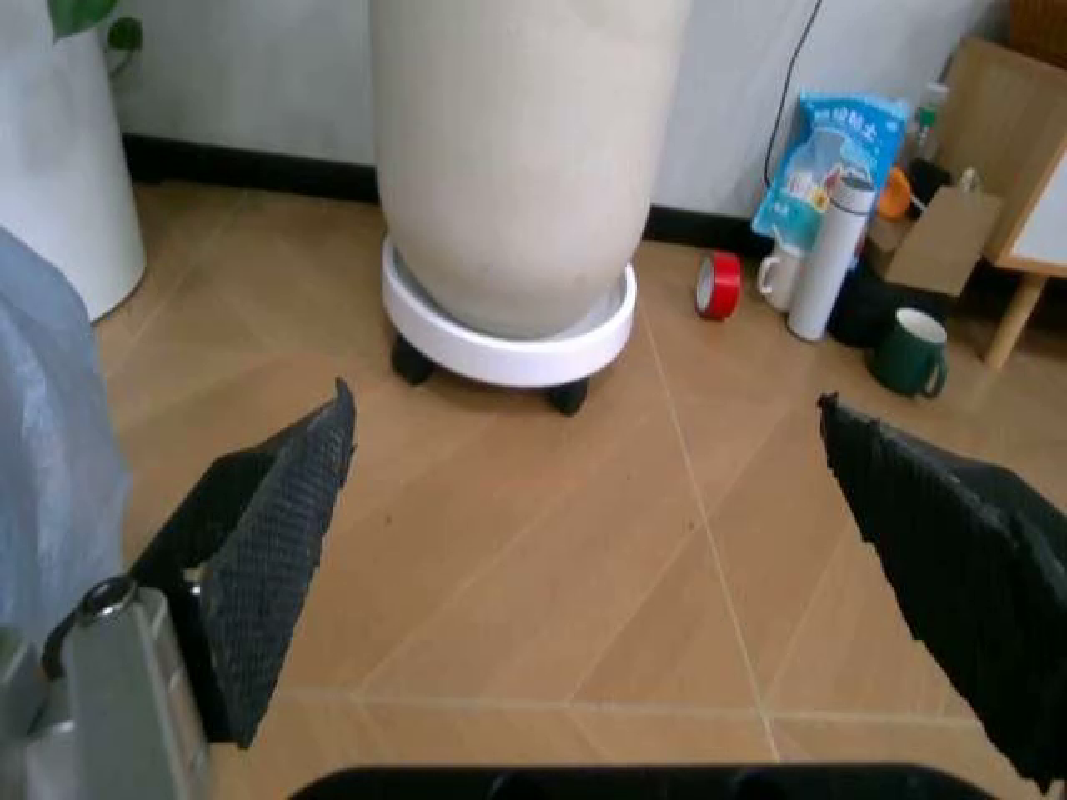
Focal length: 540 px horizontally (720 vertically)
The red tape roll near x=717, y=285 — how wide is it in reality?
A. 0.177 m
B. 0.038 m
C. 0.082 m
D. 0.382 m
C
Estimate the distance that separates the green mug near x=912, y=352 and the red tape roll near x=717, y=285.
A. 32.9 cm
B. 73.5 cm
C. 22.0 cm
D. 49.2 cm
A
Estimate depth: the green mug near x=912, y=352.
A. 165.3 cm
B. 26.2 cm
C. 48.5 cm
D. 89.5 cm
D
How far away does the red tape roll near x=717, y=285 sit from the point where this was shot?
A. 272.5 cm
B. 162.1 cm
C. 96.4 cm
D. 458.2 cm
C
